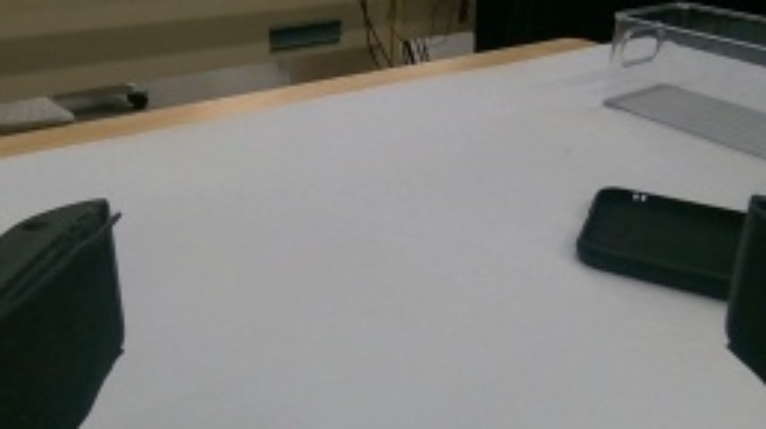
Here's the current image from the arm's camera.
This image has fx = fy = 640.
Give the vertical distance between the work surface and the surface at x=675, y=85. Its height is 32mm.
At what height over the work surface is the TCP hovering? I'd estimate 116mm.
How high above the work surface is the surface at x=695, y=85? Its height is 36mm.
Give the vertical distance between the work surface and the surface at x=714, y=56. It's 59mm up.
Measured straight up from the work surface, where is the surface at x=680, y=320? Its height is 0mm.
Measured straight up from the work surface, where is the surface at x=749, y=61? Its height is 62mm.
